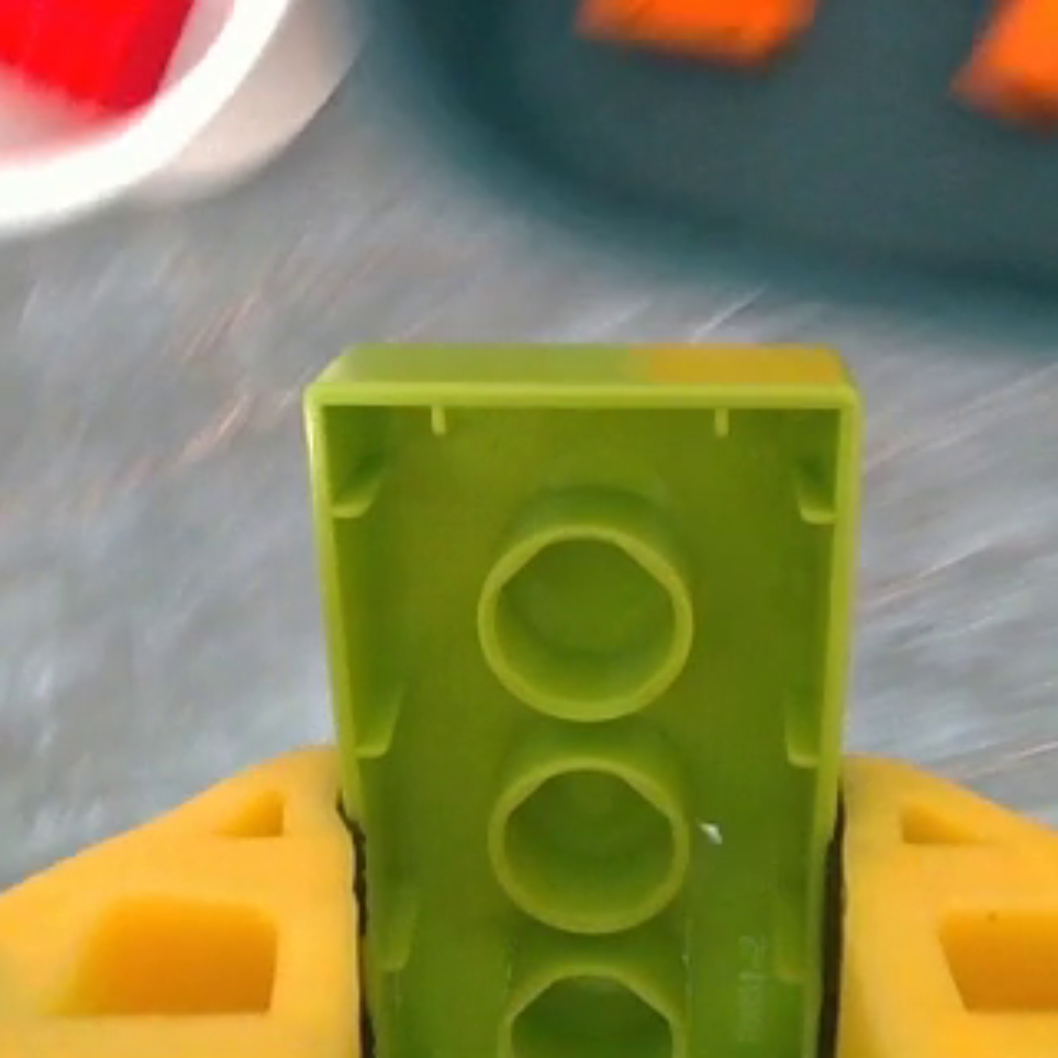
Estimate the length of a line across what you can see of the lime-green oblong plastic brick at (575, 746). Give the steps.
Real size ≈ 3.0 cm
Edges: (341, 746), (838, 746)
Size in pixels = 838 - 341 = 497 px
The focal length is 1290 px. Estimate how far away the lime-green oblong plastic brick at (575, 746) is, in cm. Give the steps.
Distance = focal length · real size / size in pixels = 1290 · 3.0 / 497 = 7.8 cm
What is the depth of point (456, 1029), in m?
0.07
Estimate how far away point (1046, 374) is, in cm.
22.6
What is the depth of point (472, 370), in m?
0.08
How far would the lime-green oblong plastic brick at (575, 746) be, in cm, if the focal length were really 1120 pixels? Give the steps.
Distance = focal length · real size / size in pixels = 1120 · 3.0 / 497 = 6.8 cm
